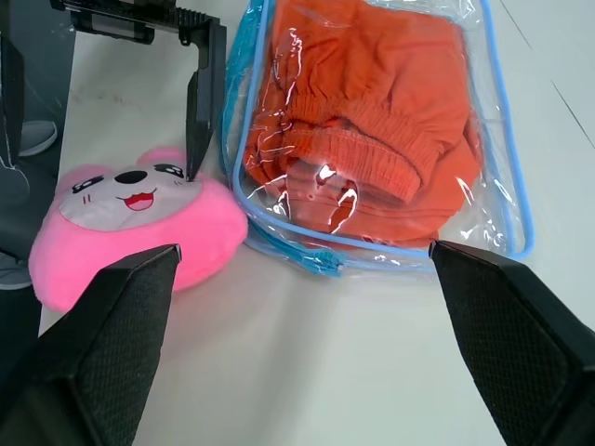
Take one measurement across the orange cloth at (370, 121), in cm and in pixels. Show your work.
True size ≈ 15.5 cm
Edges: (259, 98), (479, 145)
Size in the image = √((479 - 259)² + (145 - 98)²) = 225 px
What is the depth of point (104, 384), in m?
0.060
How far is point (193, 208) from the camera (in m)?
0.173
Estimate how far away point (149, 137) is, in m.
0.245
